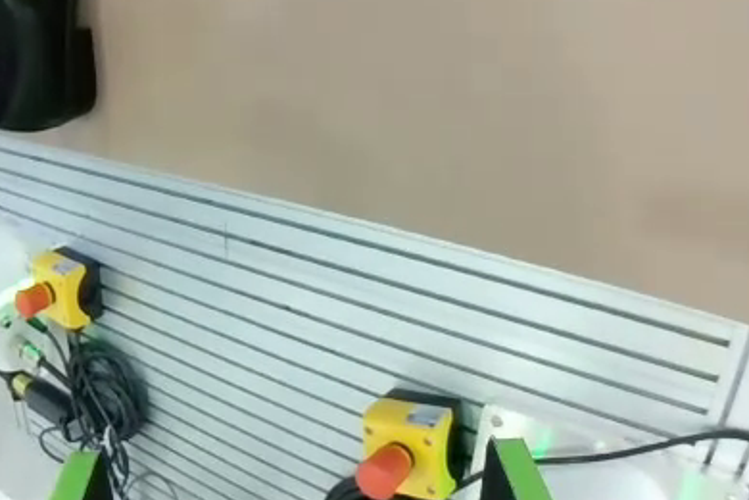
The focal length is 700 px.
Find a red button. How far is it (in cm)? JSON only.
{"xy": [383, 474], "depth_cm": 54.8}
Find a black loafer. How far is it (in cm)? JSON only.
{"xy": [24, 47], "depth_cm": 46.8}
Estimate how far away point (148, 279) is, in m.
0.806
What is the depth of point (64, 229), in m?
0.884
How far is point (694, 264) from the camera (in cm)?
31.5
